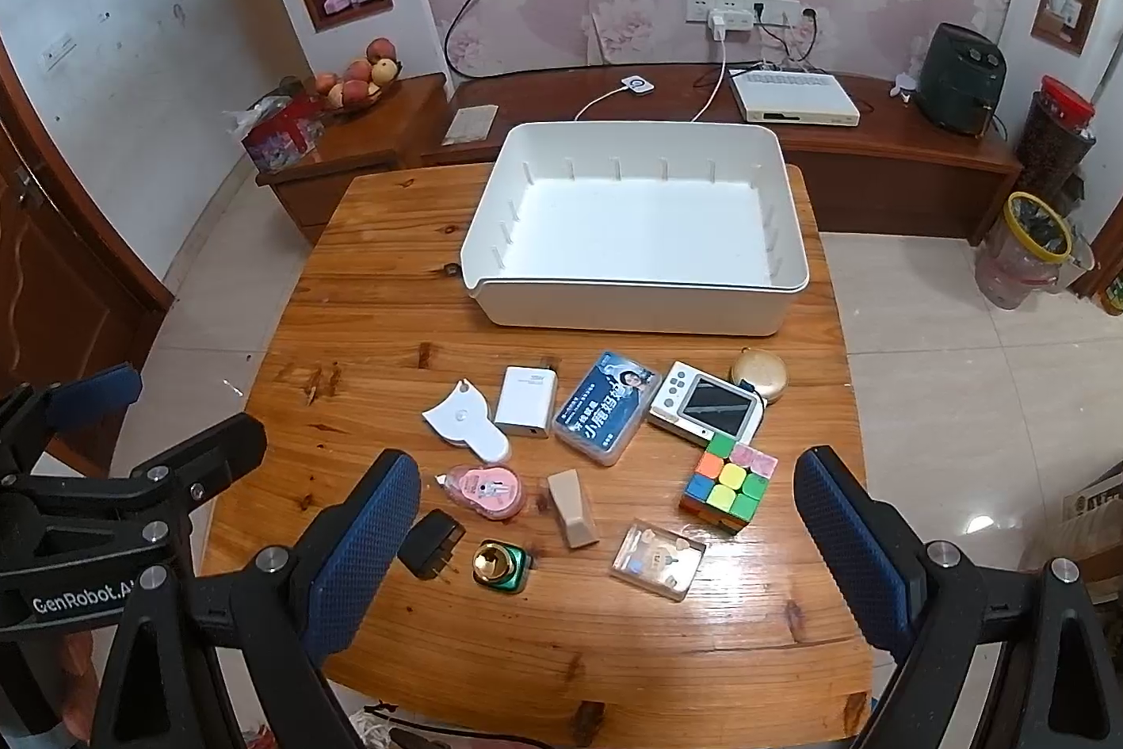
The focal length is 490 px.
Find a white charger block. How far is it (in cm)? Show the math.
Position in the image: (528, 400)
Edges: (520, 427), (534, 367)
Size in the image = √((534 − 520)² + (427 − 367)²) = 62 px
Physical size ≈ 5.3 cm
Distance from the camera = focal length × physical size / size in the image = 490 × 5.3 / 62 = 41.9 cm
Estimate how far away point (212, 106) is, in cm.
159.9
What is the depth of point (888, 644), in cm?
6.2
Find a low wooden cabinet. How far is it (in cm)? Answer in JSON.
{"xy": [879, 153], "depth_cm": 107.0}
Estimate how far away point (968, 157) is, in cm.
103.0
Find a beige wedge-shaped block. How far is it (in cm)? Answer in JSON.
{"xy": [571, 507], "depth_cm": 33.4}
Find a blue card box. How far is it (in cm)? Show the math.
Position in the image: (605, 408)
Edges: (579, 450), (634, 361)
Size in the image = √((634 − 579)² + (450 − 361)²) = 105 px
Physical size ≈ 8.7 cm
Distance from the camera = focal length × physical size / size in the image = 490 × 8.7 / 105 = 40.6 cm
